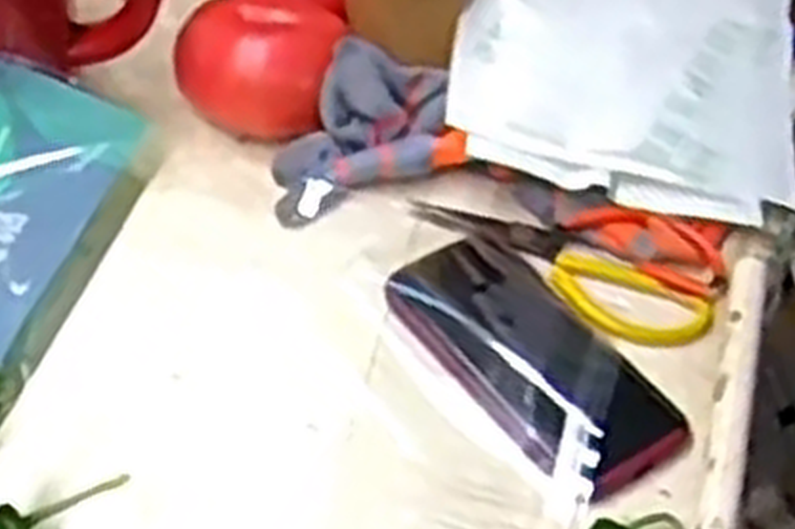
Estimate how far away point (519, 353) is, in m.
0.752
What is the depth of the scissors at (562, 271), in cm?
81.6
